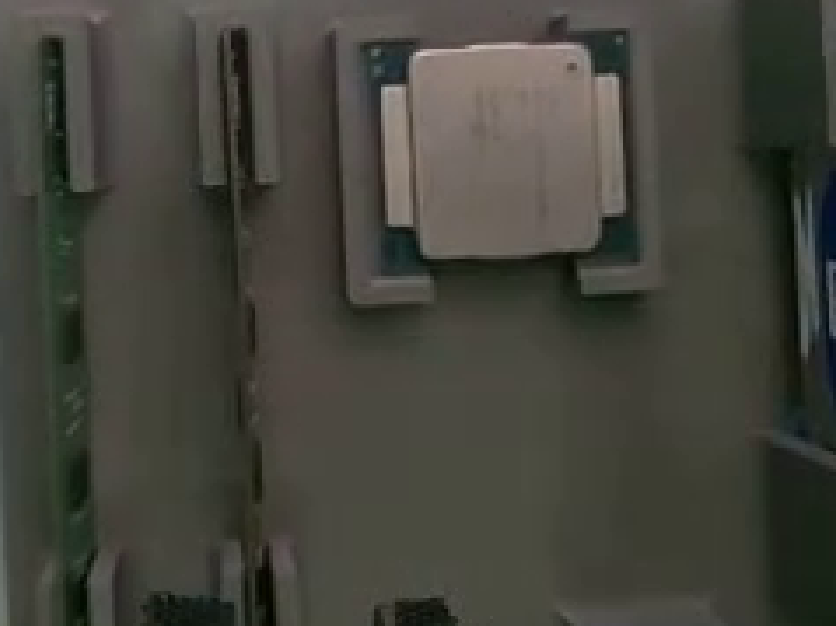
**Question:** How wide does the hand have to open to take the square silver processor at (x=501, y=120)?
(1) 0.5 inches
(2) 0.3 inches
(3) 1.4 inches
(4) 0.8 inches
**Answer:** (3)

